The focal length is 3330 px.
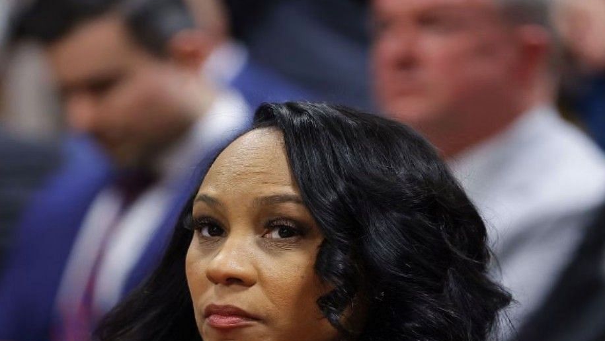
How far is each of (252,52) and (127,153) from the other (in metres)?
2.56

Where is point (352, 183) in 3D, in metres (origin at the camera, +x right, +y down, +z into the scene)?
(0.04, 0.01, 2.70)

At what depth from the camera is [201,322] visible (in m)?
2.73

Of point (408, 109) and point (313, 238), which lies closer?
point (313, 238)

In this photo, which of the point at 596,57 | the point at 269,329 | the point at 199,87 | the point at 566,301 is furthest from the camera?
the point at 596,57

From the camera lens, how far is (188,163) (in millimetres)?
5590

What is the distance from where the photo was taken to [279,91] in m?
6.51

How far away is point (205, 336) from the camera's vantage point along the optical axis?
2719 millimetres

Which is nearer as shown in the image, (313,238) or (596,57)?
(313,238)

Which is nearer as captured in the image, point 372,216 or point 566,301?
point 372,216

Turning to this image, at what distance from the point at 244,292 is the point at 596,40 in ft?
18.2

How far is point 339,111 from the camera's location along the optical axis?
2814 mm

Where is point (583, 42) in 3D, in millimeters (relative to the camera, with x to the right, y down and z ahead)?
(692, -314, 8205)

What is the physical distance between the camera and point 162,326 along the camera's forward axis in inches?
119

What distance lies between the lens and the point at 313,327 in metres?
2.71

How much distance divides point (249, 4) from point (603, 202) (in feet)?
11.3

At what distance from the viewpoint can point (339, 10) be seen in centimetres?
818

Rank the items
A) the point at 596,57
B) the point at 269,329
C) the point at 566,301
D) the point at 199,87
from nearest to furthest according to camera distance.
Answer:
1. the point at 269,329
2. the point at 566,301
3. the point at 199,87
4. the point at 596,57

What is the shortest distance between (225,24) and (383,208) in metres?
5.42

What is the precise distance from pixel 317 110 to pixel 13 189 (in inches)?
138

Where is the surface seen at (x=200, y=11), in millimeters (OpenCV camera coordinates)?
(-188, -292, 6135)

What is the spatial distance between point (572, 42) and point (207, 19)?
2.20 m

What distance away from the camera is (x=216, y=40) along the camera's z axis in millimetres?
6176
